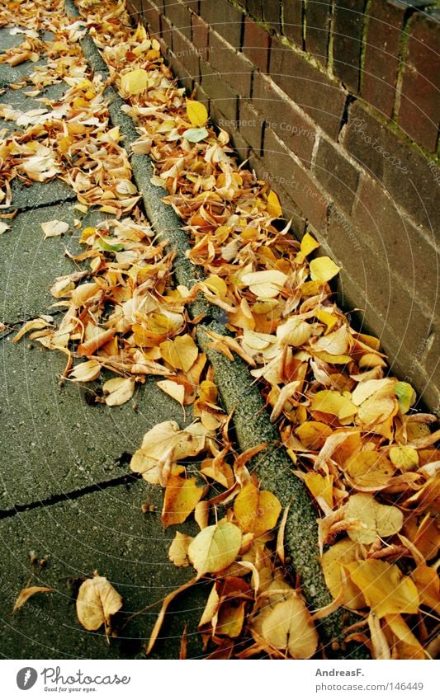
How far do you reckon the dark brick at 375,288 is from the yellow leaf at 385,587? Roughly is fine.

Roughly 365 millimetres in a straight line.

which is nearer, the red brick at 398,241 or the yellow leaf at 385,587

It looks like the yellow leaf is nearer.

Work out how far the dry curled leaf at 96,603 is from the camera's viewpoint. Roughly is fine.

724 millimetres or so.

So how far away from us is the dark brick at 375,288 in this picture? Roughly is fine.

Close to 878 millimetres.

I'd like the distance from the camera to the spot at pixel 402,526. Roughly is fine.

That's 722 millimetres.

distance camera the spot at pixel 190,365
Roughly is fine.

Roughly 917 millimetres from the viewpoint.

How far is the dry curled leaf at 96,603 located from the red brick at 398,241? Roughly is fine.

About 506 millimetres.

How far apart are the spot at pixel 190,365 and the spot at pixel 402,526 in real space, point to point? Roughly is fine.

It comes to 336 millimetres.

